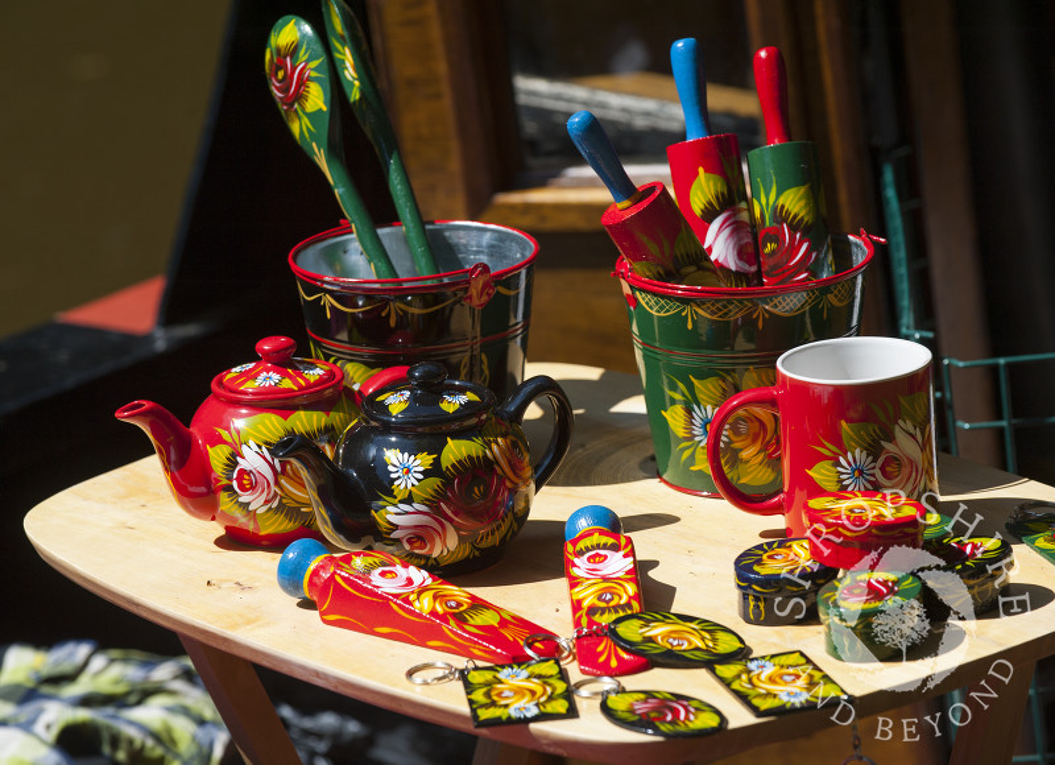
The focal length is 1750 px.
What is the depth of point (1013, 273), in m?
1.457
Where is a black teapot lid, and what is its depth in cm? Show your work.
Location: (427, 398)
Edge pixels: (363, 402), (493, 395)
Apparent size = sqrt((493 - 363)^2 + (402 - 395)^2) = 130 px
Real size ≈ 7.1 cm
Depth = focal length * real size / apparent size = 1750 * 7.1 / 130 = 95.6 cm
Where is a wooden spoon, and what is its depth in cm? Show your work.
Location: (317, 122)
Edge pixels: (277, 21), (380, 277)
Apparent size = sqrt((380 - 277)^2 + (277 - 21)^2) = 276 px
Real size ≈ 17.3 cm
Depth = focal length * real size / apparent size = 1750 * 17.3 / 276 = 109.7 cm
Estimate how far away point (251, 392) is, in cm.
98.9
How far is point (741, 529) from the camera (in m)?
1.004
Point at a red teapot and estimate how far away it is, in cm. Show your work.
Location: (249, 437)
Edge pixels: (176, 500), (405, 368)
Apparent size = sqrt((405 - 176)^2 + (500 - 368)^2) = 264 px
Real size ≈ 15.0 cm
Depth = focal length * real size / apparent size = 1750 * 15.0 / 264 = 99.4 cm
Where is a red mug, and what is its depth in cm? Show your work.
Location: (842, 426)
Edge pixels: (712, 476), (931, 389)
Apparent size = sqrt((931 - 712)^2 + (476 - 389)^2) = 236 px
Real size ≈ 12.5 cm
Depth = focal length * real size / apparent size = 1750 * 12.5 / 236 = 92.7 cm
